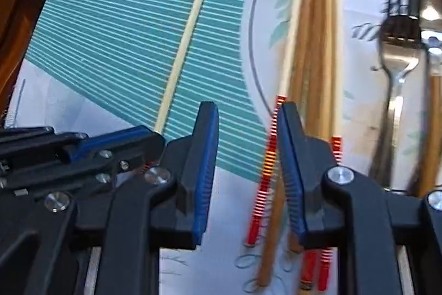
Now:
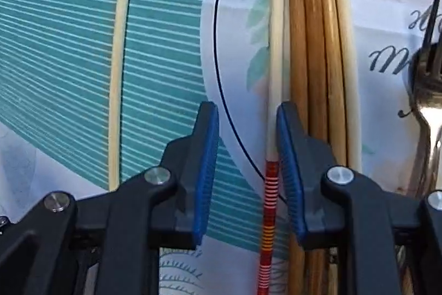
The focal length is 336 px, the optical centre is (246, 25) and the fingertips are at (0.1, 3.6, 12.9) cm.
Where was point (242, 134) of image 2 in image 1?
[261, 78]
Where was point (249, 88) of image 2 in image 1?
[270, 47]
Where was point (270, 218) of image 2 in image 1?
[270, 145]
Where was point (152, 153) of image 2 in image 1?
[196, 98]
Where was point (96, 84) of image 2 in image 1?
[158, 46]
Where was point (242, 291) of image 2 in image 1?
[235, 227]
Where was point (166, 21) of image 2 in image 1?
[219, 3]
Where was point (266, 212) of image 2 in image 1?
[270, 141]
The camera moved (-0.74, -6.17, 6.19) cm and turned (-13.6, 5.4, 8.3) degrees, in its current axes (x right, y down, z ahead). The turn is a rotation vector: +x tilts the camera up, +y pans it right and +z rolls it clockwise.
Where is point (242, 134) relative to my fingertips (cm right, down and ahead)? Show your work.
Match in image 1: (261, 78)
Lens distortion: small
Without the rotation = (261, 78) rotated by (13.6, -5.4, -8.3) degrees = (231, -2)
Disparity in y = -2 - 134 = -136 px
Pixels from centre = -2 - 25 = -27 px
Depth = (focal length * move down - pixels from centre * move ahead) / disparity = (336 * (-6.17) - (-27) * 6.19) / (-136) = (-2073.12 - (-167.13)) / (-136) = -1905.99 / (-136) = 14.0 cm
Right of the camera: about -0.2 cm
Down from the camera: about 4.7 cm
From the fingertips = (right, down, depth) - fingertips = (-0.2, 4.7, 14.0) - (0.1, 3.6, 12.9) = (-0.3, 1.1, 1.1) cm
Between the fingers? maybe
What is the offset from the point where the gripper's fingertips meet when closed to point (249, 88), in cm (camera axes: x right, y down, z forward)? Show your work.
Match in image 1: (270, 47)
Lens distortion: small
Without the rotation = (270, 47) rotated by (13.6, -5.4, -8.3) degrees = (235, -35)
Disparity in y = -35 - 88 = -123 px
Pixels from centre = -35 - 25 = -60 px
Depth = (focal length * move down - pixels from centre * move ahead) / disparity = (336 * (-6.17) - (-60) * 6.19) / (-123) = (-2073.12 - (-371.4)) / (-123) = -1701.72 / (-123) = 13.8 cm
Right of the camera = (x - centre x) * depth / focal length = (249 - 246) * 13.8 / 336 = 0.1 cm
Down from the camera = (y - centre y) * depth / focal length = (88 - 25) * 13.8 / 336 = 2.6 cm
From the fingertips = (right, down, depth) - fingertips = (0.1, 2.6, 13.8) - (0.1, 3.6, 12.9) = (0.0, -1.0, 0.9) cm
Between the fingers? maybe
